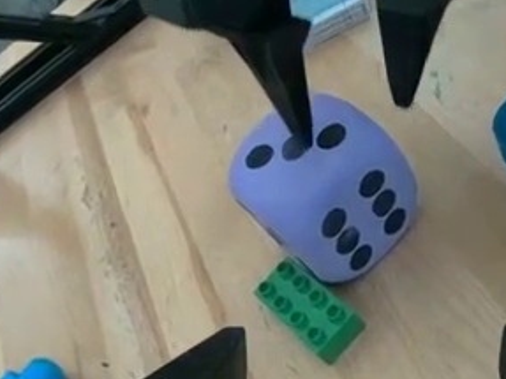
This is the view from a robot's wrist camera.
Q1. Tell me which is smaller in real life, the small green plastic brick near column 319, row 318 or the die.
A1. the small green plastic brick

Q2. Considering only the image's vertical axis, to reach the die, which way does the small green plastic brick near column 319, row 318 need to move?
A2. up

